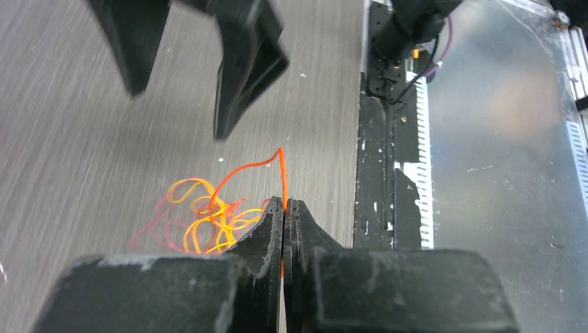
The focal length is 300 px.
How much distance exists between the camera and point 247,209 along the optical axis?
14.83 inches

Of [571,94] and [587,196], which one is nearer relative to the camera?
[587,196]

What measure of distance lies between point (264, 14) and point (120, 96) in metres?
0.306

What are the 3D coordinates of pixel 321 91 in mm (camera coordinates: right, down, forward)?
(43, -117, 465)

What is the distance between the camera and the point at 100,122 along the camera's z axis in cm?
35.8

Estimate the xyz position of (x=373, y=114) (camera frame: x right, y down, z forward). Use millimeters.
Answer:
(127, -84, 480)

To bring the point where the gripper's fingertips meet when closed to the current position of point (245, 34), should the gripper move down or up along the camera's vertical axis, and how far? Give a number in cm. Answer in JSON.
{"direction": "up", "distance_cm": 8.4}

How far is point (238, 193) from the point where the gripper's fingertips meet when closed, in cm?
24.0

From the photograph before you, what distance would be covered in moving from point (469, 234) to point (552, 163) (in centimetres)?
27.1

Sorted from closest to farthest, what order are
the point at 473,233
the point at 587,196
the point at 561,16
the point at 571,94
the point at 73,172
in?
the point at 73,172 → the point at 473,233 → the point at 587,196 → the point at 571,94 → the point at 561,16

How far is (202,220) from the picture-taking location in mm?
357

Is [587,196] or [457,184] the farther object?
[587,196]

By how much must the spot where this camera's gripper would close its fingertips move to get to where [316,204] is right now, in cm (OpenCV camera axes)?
(3.4, 3.2, 25.6)

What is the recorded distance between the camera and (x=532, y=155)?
1.817ft

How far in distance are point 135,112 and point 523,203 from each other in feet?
2.049

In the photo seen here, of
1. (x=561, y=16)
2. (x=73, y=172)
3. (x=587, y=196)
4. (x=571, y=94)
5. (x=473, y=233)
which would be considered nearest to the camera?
(x=73, y=172)

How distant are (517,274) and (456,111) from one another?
0.924 ft

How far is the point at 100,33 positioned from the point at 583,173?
0.864m

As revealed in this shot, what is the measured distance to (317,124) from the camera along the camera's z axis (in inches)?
17.50

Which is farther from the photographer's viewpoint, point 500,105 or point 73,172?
point 500,105

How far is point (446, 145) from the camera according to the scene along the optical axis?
501mm

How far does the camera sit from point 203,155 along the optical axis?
38.1cm

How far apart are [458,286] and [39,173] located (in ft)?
1.365

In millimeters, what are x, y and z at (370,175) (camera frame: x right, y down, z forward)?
(114, 12, 443)

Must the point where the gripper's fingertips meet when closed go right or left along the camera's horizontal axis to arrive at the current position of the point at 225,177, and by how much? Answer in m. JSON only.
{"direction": "left", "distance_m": 0.084}

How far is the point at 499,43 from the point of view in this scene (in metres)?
0.633

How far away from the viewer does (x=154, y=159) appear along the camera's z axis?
0.363 metres
